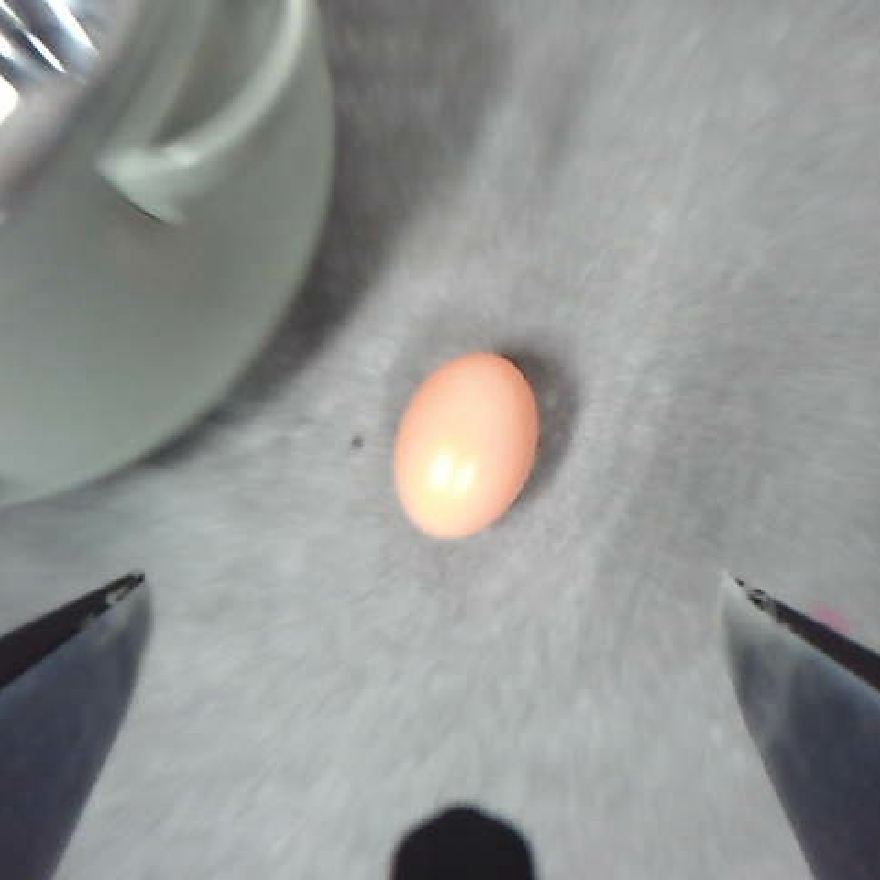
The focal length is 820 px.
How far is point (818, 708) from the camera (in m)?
0.106
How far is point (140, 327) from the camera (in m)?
0.228
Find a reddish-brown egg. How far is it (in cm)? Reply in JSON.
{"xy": [466, 446], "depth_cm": 24.2}
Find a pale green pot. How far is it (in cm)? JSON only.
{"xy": [92, 312], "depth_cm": 21.2}
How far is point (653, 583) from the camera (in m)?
0.254
